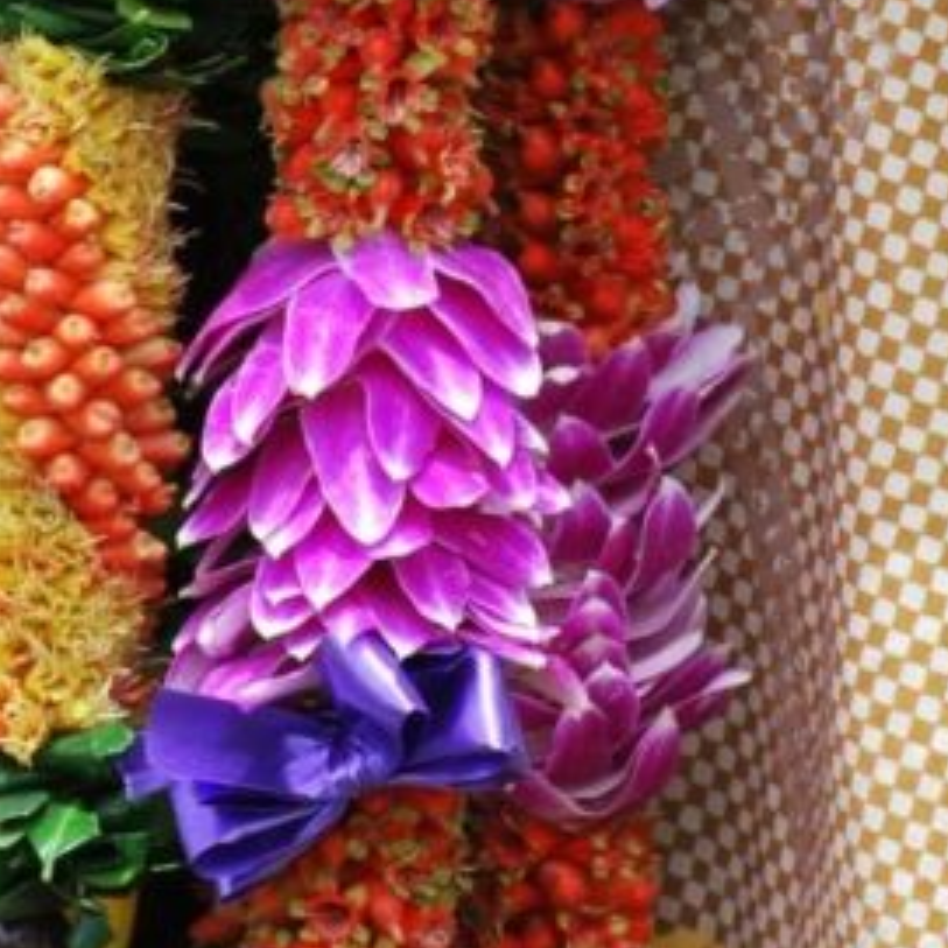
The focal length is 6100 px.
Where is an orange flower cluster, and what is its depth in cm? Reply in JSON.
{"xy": [57, 400], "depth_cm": 98.4}
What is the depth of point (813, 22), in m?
1.032
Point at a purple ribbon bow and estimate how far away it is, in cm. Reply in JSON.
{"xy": [320, 750], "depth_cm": 97.6}
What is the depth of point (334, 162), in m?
0.985
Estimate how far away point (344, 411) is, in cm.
98.0
